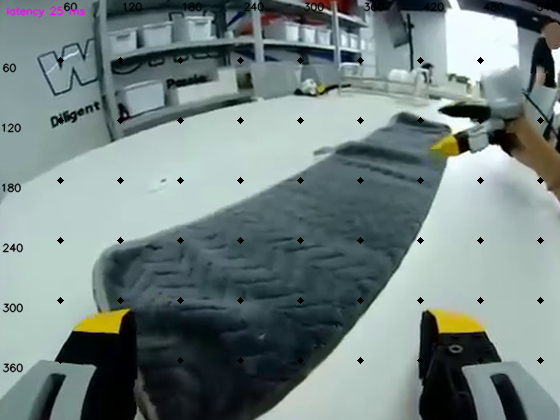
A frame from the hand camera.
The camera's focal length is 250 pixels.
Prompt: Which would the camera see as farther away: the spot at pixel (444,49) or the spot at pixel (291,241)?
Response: the spot at pixel (444,49)

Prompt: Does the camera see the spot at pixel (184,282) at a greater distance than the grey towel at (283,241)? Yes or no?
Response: no

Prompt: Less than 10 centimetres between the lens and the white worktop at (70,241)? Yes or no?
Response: no

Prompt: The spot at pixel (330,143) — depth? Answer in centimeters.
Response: roughly 46.1 centimetres

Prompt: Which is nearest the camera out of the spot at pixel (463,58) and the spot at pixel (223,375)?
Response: the spot at pixel (223,375)

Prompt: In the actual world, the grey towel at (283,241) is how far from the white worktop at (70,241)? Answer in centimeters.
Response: roughly 27.3 centimetres

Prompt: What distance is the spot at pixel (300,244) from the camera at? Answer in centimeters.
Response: roughly 21.3 centimetres

